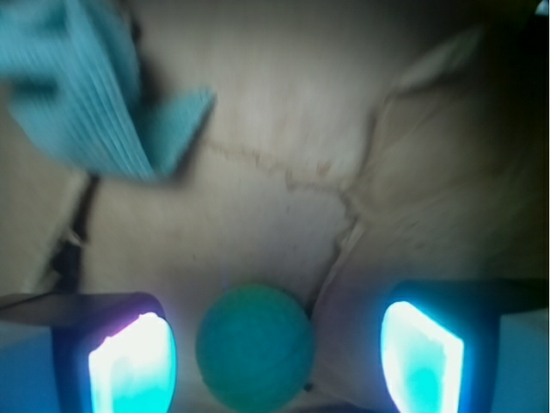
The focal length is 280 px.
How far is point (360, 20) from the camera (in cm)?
10.2
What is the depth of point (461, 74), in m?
0.096
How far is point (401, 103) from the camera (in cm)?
10.0
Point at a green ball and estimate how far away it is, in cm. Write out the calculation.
Pixel: (254, 350)
Endpoints: (196, 348), (314, 348)
Span in pixels = 314 − 196 = 118 px
Real span ≈ 3.8 cm
Distance from the camera = focal length × real span ÷ span in pixels = 280 × 3.8 ÷ 118 = 9.0 cm
